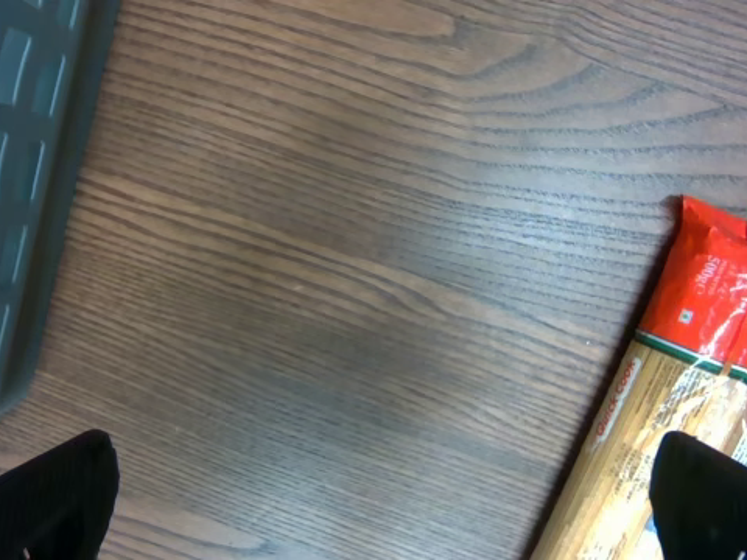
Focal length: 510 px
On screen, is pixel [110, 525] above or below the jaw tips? below
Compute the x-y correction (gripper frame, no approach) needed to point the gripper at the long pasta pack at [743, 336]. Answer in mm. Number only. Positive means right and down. +159, +45
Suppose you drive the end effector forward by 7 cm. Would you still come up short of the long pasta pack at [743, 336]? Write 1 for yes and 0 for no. 1
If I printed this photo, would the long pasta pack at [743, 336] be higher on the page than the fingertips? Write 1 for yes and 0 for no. 1
